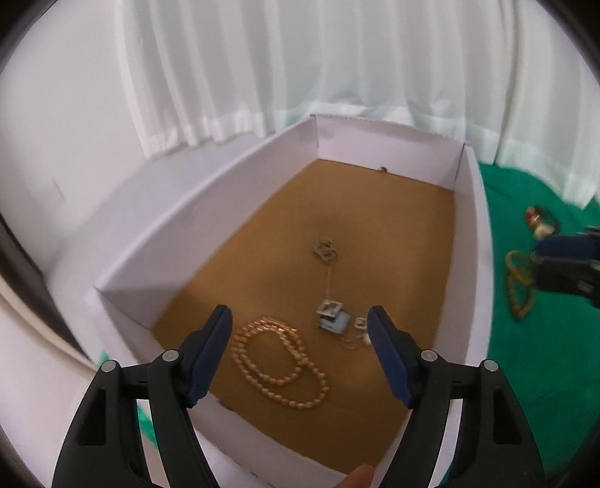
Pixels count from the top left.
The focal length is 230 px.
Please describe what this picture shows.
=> Two dark gripper fingers reach over an open white box with a brown base that holds several pieces of jewellery, with a green surface and a white curtain beyond it.
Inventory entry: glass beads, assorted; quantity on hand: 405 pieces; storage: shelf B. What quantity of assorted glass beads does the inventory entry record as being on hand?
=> The entry records 405 pieces on hand.
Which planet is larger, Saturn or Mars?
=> Saturn is larger than Mars.
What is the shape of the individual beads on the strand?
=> Small and rounded.
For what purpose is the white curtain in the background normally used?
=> A curtain is normally used to block light or provide privacy.
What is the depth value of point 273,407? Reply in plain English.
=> Looks like 6 inches.
